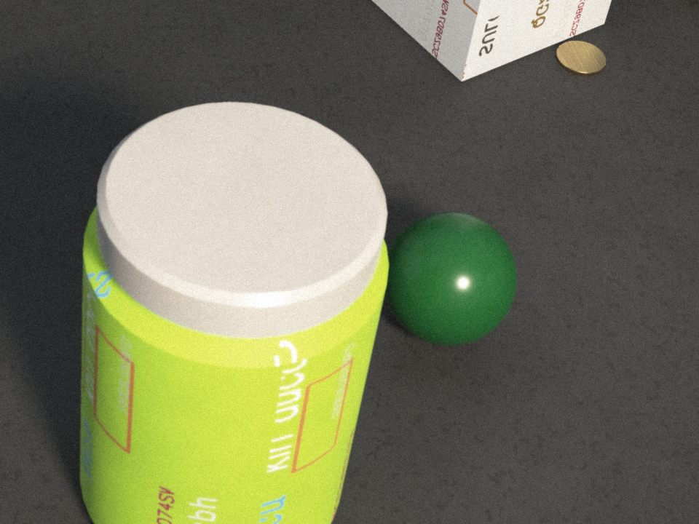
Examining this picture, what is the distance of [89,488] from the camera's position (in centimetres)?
43.5

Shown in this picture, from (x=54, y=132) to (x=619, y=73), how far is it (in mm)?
223

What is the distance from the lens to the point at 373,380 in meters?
0.499

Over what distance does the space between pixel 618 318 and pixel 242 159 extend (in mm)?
192

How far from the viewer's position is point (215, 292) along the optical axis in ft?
1.164

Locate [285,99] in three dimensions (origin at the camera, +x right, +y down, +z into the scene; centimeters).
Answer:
(-2.4, -6.0, 58.7)

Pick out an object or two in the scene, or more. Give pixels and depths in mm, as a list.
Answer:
- jar [227, 319]: 358 mm
- ball [450, 278]: 482 mm

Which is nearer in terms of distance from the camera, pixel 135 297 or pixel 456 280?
pixel 135 297

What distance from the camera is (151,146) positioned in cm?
38.4

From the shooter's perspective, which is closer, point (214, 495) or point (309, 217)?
point (309, 217)

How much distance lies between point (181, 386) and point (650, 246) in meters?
0.238

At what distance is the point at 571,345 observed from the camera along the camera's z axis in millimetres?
520

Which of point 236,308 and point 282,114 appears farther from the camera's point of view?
point 282,114

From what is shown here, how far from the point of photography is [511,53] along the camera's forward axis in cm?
61.5

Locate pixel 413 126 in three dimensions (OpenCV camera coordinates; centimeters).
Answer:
(2.4, -5.0, 58.5)

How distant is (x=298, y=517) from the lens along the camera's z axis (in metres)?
0.424

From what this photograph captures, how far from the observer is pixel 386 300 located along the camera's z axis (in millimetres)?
502

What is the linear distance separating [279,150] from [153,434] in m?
0.077
